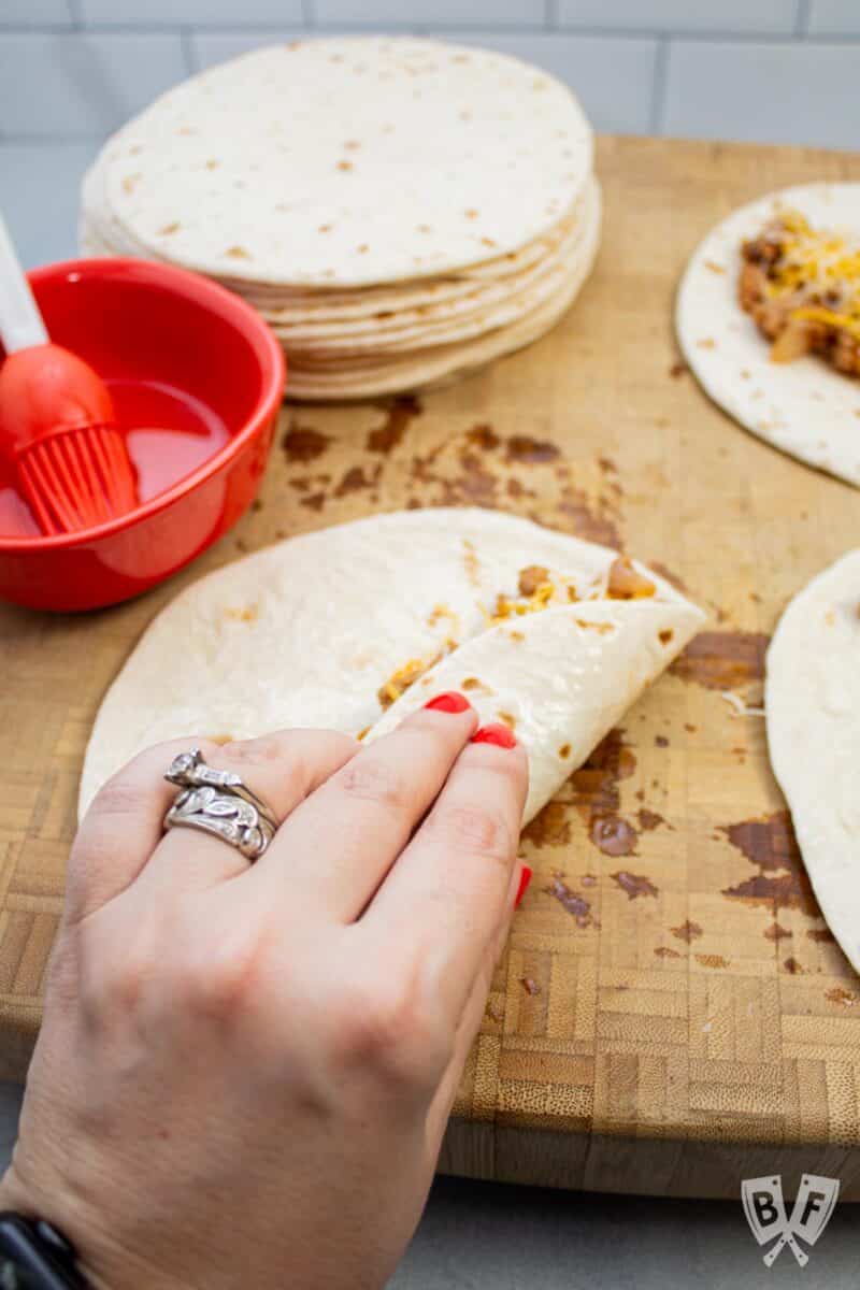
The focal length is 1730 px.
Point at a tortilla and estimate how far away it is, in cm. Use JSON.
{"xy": [389, 638], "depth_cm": 56.7}
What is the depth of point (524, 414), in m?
0.661
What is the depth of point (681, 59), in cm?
85.9
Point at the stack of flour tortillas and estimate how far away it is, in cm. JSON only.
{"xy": [363, 202], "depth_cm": 65.5}
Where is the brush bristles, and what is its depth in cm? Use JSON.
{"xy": [77, 478], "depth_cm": 57.2}
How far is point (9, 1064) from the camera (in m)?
0.518
